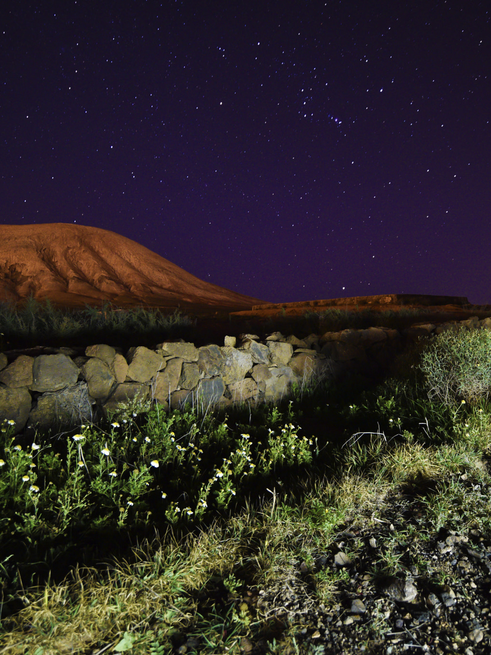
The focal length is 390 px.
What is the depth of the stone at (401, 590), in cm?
201.6
